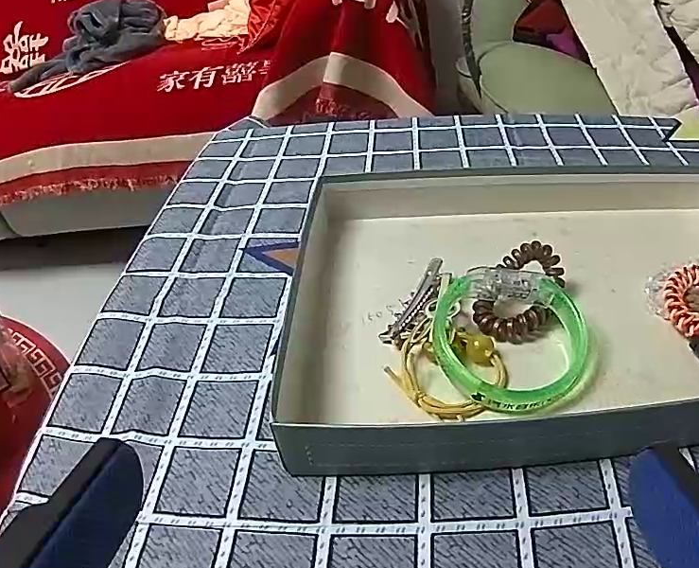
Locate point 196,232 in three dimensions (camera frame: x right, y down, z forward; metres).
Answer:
(-0.109, -0.036, 0.404)

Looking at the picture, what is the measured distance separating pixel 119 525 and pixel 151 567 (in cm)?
13.7

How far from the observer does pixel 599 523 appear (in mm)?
203

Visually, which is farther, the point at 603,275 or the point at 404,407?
the point at 603,275

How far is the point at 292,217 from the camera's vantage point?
0.412 metres

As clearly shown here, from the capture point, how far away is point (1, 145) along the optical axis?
3.705 feet

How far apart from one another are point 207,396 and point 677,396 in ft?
0.757

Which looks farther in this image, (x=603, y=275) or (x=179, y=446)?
(x=603, y=275)

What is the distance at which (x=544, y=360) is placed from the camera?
27.5 centimetres

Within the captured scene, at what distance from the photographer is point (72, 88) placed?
112.2cm

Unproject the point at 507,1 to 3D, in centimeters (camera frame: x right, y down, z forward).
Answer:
(32.4, -59.1, 108.8)

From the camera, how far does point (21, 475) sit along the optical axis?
24.6 centimetres

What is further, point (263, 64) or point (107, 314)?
point (263, 64)

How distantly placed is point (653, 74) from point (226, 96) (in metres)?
0.743

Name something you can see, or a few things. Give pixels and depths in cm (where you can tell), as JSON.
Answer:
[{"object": "brown coil hair tie", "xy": [535, 254]}, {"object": "orange coil hair tie", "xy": [680, 304]}, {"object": "red-covered sofa", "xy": [113, 25], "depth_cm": 124.4}, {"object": "shallow grey-green tray", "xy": [567, 446], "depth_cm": 22.0}, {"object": "green bangle", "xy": [523, 396]}]

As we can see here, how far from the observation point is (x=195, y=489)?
23.8 centimetres

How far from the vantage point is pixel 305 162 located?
48.5cm

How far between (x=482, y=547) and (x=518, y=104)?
0.686 metres
